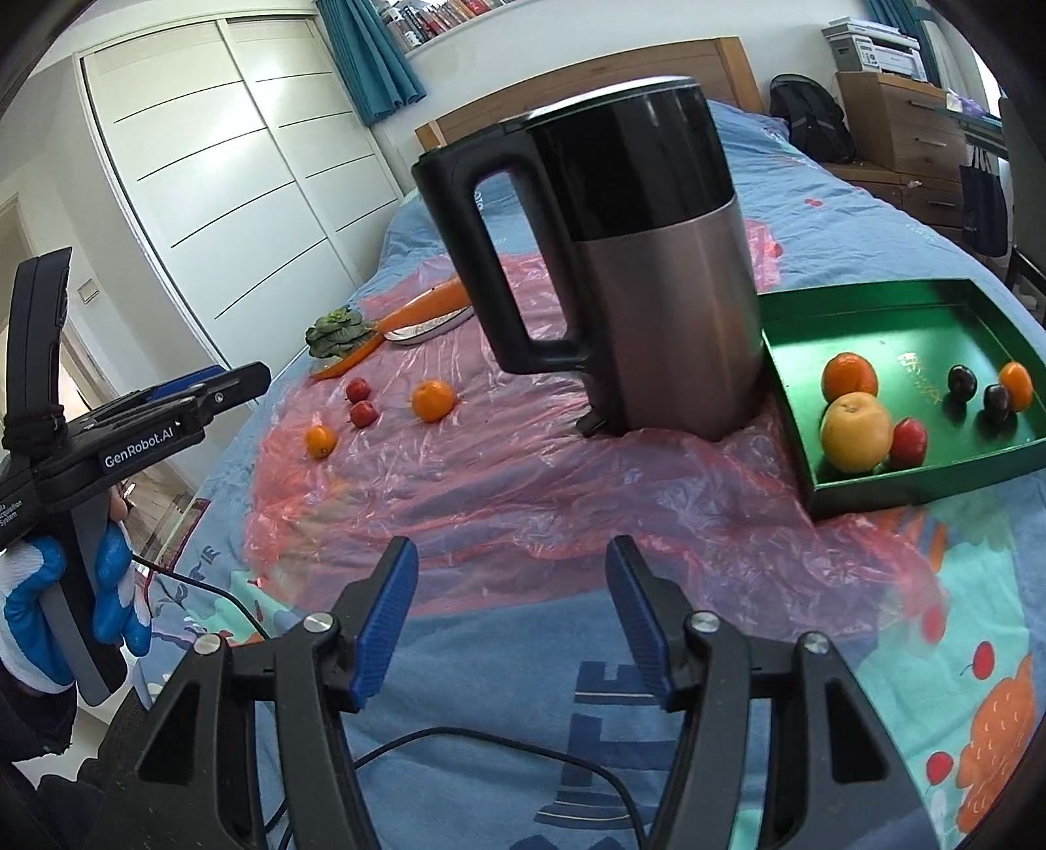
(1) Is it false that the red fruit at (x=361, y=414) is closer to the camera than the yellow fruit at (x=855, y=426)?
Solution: yes
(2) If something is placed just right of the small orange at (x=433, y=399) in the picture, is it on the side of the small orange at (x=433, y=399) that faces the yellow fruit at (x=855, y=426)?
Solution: yes
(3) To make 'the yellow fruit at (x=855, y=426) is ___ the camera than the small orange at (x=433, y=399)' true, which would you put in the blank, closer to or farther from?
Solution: closer to
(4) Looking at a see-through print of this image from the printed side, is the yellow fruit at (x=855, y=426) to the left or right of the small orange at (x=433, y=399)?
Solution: right
